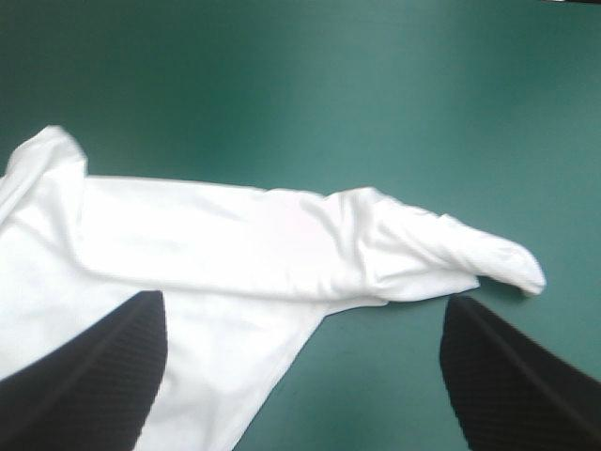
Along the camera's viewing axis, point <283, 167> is 48.9 centimetres out.
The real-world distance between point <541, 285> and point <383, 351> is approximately 15.0 centimetres.
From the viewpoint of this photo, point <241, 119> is 51.5 centimetres away.
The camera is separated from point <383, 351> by 41.2 centimetres.
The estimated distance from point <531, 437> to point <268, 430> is 35.8 centimetres.
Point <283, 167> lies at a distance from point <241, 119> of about 7.7 centimetres.
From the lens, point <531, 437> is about 8.0 centimetres away.
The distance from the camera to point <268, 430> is 39.6 centimetres.
